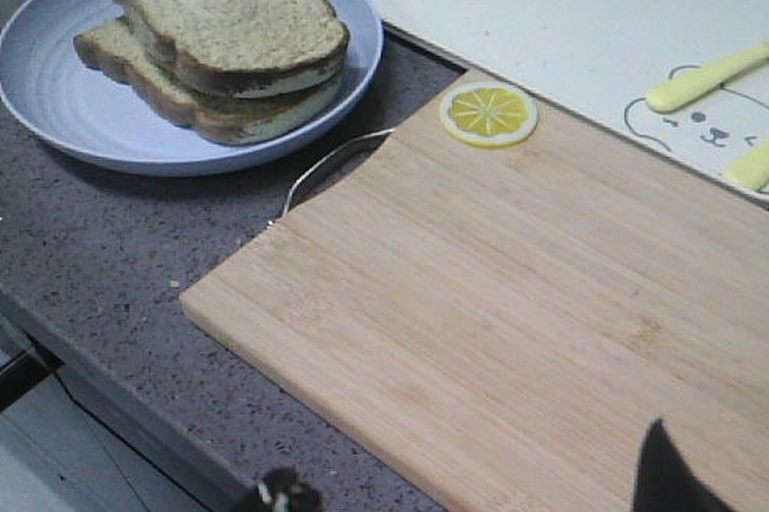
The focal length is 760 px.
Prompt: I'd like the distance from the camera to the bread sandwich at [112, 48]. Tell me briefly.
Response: Looks like 46.2 cm.

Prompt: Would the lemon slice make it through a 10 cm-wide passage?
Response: yes

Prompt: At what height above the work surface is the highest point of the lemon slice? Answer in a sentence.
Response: Its top is 2.3 cm up.

